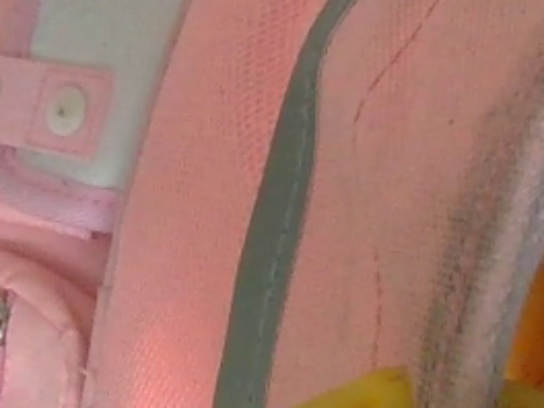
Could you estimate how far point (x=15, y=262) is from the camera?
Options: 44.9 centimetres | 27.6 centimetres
27.6 centimetres

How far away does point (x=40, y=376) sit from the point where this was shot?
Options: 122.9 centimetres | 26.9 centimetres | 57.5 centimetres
26.9 centimetres

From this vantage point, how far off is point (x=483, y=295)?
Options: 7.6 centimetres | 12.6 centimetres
7.6 centimetres

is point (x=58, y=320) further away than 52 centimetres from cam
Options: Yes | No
No

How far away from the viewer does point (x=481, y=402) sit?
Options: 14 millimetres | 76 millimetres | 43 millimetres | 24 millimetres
76 millimetres

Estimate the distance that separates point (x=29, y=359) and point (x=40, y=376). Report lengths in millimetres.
6 millimetres

